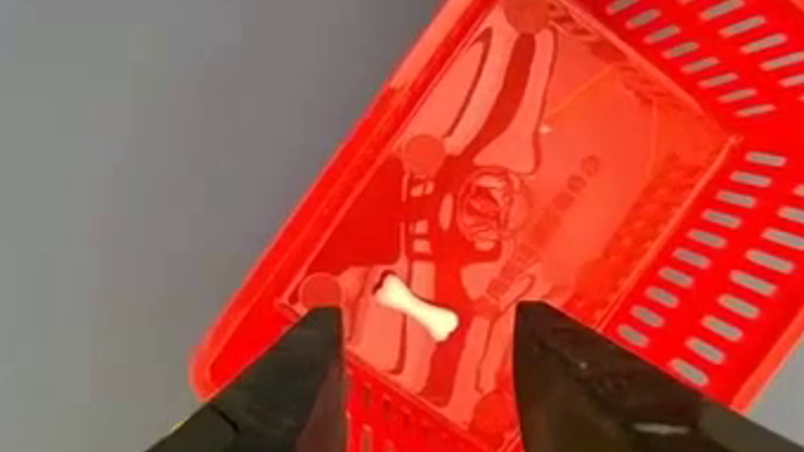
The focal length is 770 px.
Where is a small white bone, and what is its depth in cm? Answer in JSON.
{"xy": [412, 311], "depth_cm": 22.2}
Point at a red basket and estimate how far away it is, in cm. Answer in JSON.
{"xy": [710, 173], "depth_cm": 23.0}
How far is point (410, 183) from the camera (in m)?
0.222
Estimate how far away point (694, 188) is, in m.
0.230
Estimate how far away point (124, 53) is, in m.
0.214
